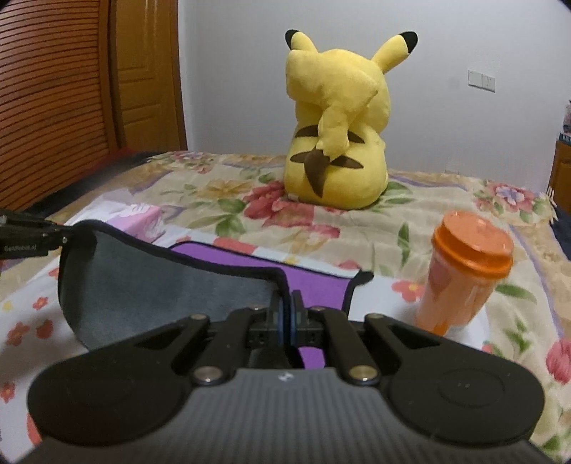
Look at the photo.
Assess if pixel (138, 200) is at a larger distance from the camera than pixel (207, 80). Write 1 for yes and 0 for no.
0
Tell me how far it is between pixel (207, 80) and pixel (337, 95).
1.543 meters.
From the camera, how far is pixel (418, 237)?
0.455 meters.
Could you check which is nearer to the camera, pixel (337, 95) or pixel (342, 383)?
Pixel (342, 383).
Depth-wise, pixel (369, 14) or pixel (302, 246): which comes first?
Pixel (302, 246).
